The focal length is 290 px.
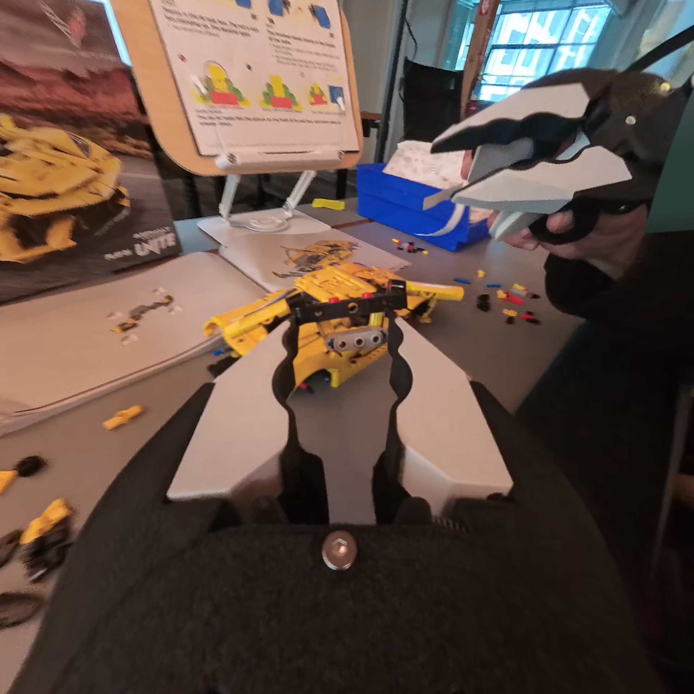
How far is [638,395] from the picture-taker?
0.268 metres

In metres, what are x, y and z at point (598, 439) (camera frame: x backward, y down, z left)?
(-0.229, 0.073, -0.198)

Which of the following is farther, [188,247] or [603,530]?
[188,247]

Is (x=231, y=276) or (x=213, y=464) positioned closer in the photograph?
(x=213, y=464)

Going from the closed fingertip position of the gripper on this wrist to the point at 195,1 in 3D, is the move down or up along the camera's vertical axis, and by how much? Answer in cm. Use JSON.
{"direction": "up", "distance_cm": 40.1}

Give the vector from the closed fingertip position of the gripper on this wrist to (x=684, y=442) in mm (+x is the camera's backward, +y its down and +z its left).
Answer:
(-101, 98, -293)

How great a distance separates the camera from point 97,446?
0.215 metres

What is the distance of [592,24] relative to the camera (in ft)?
15.425

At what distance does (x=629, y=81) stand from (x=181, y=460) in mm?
303

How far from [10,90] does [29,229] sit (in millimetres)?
125

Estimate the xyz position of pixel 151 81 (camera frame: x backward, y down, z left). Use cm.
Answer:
(-34.1, -31.1, 22.9)

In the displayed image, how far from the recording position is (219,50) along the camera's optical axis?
1.229 feet

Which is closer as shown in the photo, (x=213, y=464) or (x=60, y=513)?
(x=213, y=464)

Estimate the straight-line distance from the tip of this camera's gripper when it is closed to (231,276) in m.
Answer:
0.297

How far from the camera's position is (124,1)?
1.031 feet

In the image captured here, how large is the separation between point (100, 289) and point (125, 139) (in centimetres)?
18.4

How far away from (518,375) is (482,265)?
11.62 inches

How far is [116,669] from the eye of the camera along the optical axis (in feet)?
0.124

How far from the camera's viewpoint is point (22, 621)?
143mm

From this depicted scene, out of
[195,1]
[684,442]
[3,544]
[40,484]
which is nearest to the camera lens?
[3,544]

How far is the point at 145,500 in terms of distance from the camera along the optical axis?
0.060 m

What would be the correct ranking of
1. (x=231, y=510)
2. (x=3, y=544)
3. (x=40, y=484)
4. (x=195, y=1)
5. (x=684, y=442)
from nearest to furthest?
(x=231, y=510), (x=3, y=544), (x=40, y=484), (x=684, y=442), (x=195, y=1)

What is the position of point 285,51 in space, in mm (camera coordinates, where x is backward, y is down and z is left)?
(-423, -430, 90)

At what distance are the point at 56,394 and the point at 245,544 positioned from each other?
0.291 metres

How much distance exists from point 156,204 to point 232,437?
0.464m

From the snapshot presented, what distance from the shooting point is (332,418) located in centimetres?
25.3

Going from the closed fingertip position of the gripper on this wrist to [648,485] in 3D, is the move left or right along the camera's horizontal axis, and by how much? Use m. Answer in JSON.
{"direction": "right", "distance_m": 0.207}
